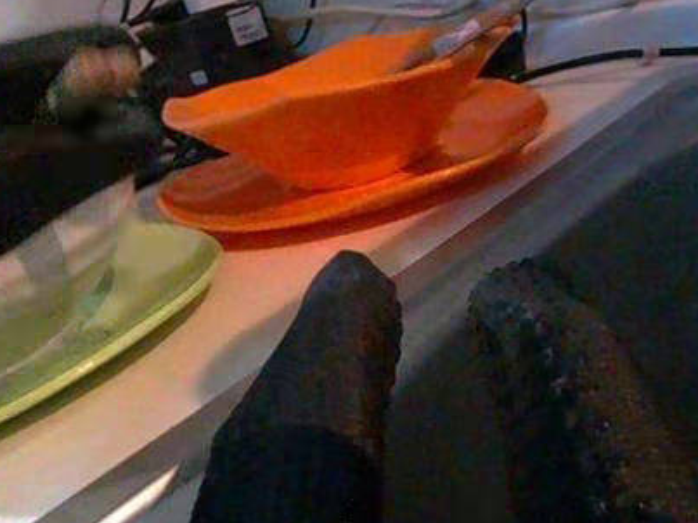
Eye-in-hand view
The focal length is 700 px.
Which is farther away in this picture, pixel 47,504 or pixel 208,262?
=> pixel 208,262
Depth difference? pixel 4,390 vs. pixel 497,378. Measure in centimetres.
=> 15
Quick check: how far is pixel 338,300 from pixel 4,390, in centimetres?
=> 18
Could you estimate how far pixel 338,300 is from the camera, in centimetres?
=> 9
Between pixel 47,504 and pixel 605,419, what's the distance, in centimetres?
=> 17
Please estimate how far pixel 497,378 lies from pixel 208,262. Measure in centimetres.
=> 21
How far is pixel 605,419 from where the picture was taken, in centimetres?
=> 6
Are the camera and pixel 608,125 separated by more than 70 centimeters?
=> No.
